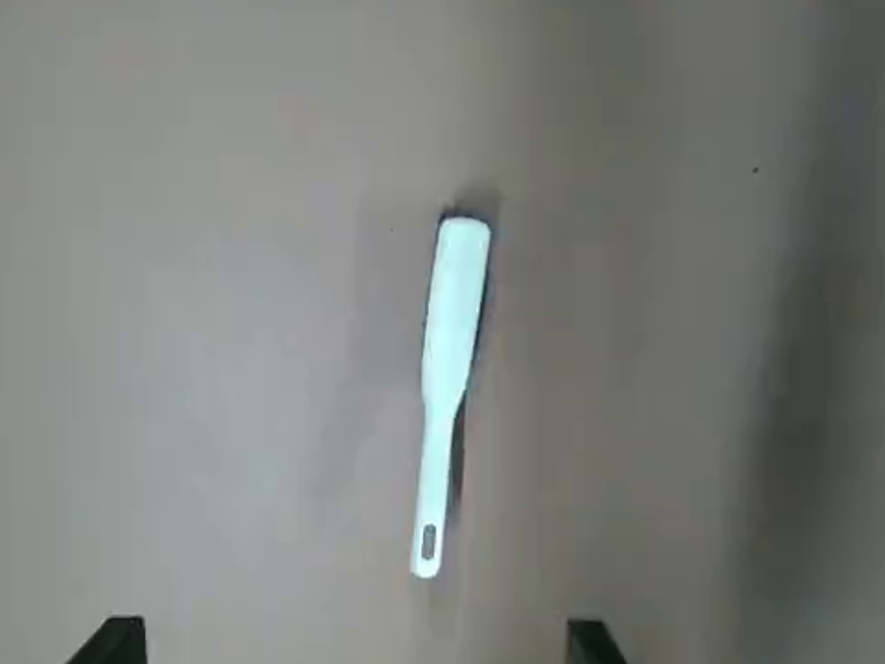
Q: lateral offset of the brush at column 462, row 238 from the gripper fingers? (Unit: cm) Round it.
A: 5 cm to the right, more or less.
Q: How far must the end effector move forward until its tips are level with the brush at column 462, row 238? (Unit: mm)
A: The brush at column 462, row 238 is 390 mm ahead.
